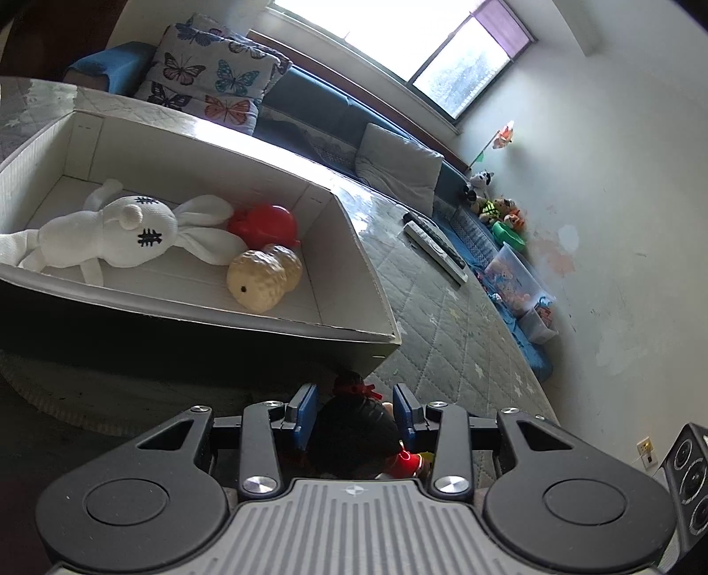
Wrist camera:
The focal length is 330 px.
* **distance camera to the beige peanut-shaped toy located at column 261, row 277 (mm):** 216
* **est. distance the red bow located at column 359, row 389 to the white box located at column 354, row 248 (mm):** 124
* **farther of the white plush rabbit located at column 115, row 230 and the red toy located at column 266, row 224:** red toy
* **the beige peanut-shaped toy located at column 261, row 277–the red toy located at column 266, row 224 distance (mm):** 67
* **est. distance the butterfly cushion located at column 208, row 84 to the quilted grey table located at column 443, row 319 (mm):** 1412
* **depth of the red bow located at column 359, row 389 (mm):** 200
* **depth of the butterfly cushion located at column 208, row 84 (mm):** 1080
